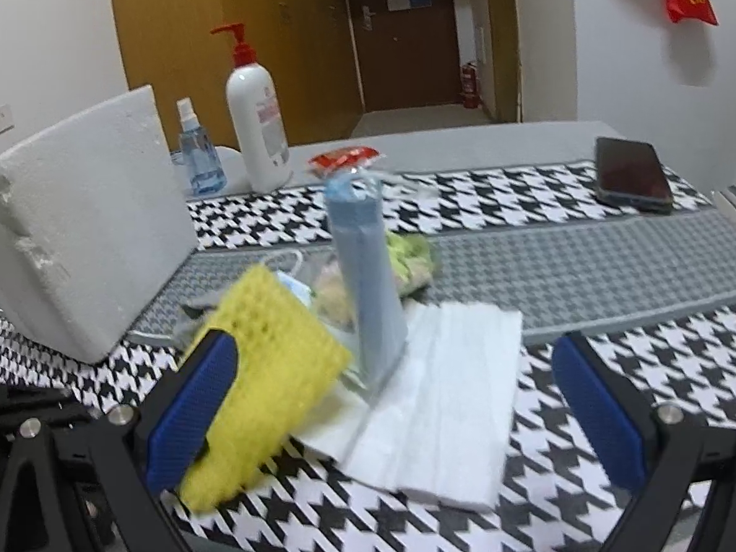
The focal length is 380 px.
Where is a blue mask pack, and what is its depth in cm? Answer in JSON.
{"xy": [363, 273], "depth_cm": 14.8}
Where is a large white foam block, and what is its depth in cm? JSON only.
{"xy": [78, 224], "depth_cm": 19.3}
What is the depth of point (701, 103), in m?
1.09
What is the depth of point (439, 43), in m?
3.52
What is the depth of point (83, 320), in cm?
18.9
